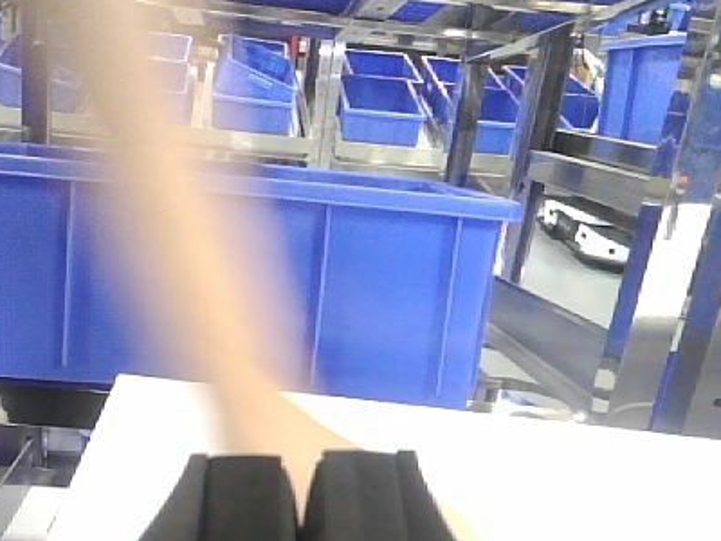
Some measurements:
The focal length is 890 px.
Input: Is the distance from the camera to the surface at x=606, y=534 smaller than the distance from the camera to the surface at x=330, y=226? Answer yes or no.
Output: Yes
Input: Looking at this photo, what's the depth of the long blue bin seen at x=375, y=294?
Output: 67.9 cm
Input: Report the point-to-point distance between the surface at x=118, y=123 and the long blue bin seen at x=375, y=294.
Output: 33.6 cm
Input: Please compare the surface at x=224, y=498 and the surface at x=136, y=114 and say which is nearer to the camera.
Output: The surface at x=224, y=498
